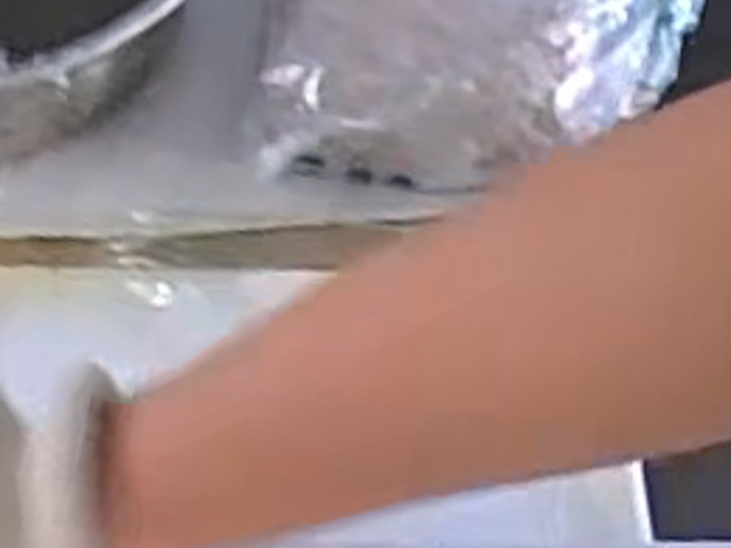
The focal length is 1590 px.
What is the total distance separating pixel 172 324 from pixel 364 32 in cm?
11.9

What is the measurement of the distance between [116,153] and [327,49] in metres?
0.088

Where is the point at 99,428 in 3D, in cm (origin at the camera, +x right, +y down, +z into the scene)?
(-6.1, 3.6, 37.1)

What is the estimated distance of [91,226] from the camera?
0.562 meters

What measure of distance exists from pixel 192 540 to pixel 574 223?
11.2cm

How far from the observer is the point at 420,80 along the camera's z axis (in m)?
0.531

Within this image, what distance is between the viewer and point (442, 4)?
0.547 meters

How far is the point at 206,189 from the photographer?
22.03 inches

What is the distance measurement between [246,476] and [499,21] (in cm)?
24.2

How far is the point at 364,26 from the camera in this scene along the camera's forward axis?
546mm

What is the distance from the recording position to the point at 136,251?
55.4cm

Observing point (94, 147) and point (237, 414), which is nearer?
point (237, 414)

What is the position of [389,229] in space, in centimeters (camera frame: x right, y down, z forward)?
(0.8, -1.6, 56.5)

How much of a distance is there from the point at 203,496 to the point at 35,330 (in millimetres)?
191

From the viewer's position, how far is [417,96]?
0.531 metres

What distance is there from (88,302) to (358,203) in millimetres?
101

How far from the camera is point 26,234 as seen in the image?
0.558 meters

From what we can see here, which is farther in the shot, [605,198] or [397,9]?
[397,9]

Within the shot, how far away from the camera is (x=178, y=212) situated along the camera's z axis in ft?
1.839

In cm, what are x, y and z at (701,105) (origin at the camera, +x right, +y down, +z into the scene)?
(7.5, -3.8, 35.3)

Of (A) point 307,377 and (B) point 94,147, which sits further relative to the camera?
(B) point 94,147
